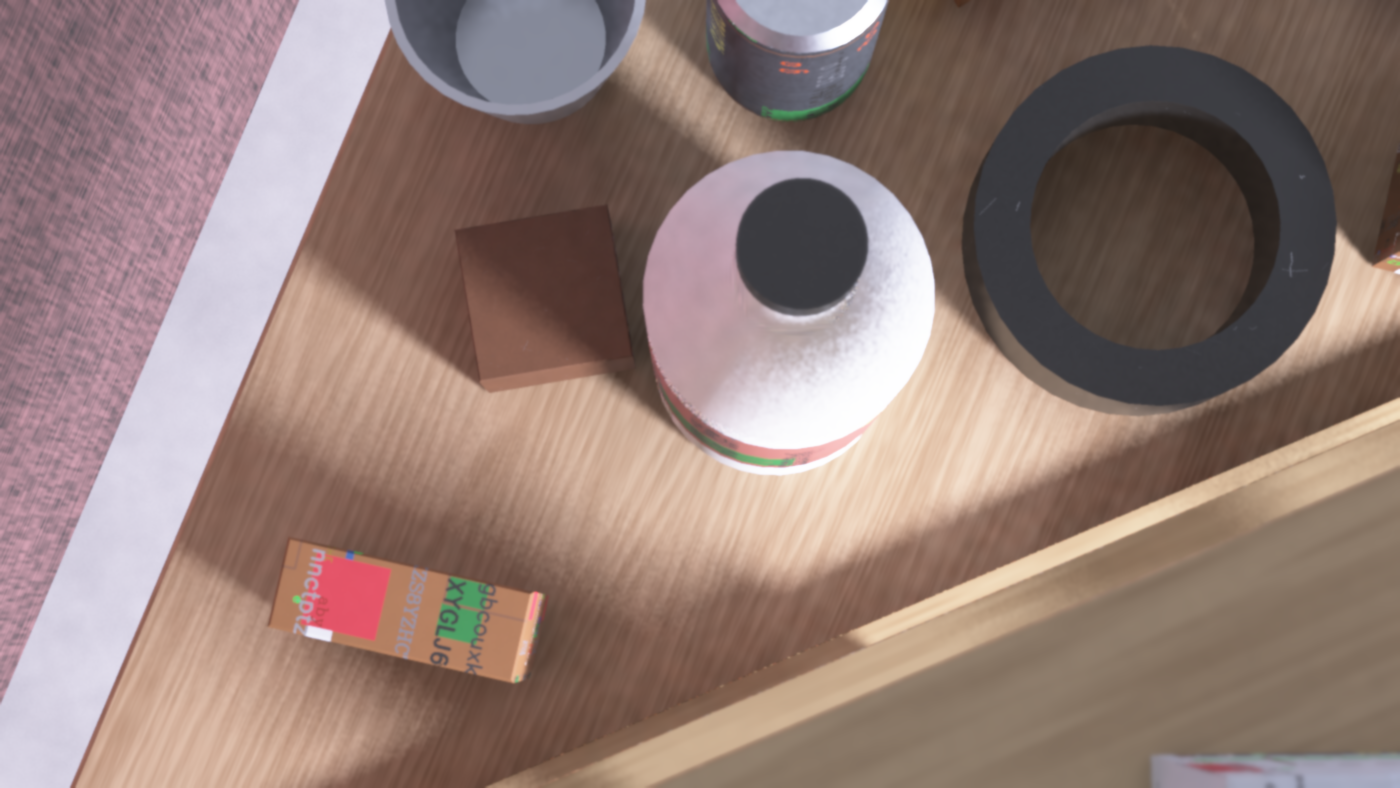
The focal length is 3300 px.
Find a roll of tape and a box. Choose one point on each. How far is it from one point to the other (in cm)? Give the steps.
Roll of tape: pixel (1251, 156), depth ≈ 101.0 cm
Box: pixel (407, 611), depth ≈ 94.6 cm
Difference across the image ≈ 28.6 cm
Depth difference = 101.0 - 94.6 = 6.4 cm
Distance = √(difference across the image² + depth difference²) = √(28.6² + 6.4²) = 29.3 cm
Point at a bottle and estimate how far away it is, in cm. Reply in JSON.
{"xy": [785, 309], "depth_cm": 74.9}
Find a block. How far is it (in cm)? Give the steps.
Pixel: (545, 299)
Edges: (531, 217), (558, 381)
Span in the image = √((558 - 531)² + (381 - 217)²) = 166 px
True span ≈ 5.2 cm
Distance from the camera = focal length × true span / span in the image = 3300 × 5.2 / 166 = 103.4 cm
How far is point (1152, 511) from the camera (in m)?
1.030
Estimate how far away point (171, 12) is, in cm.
167.4
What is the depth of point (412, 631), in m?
0.946
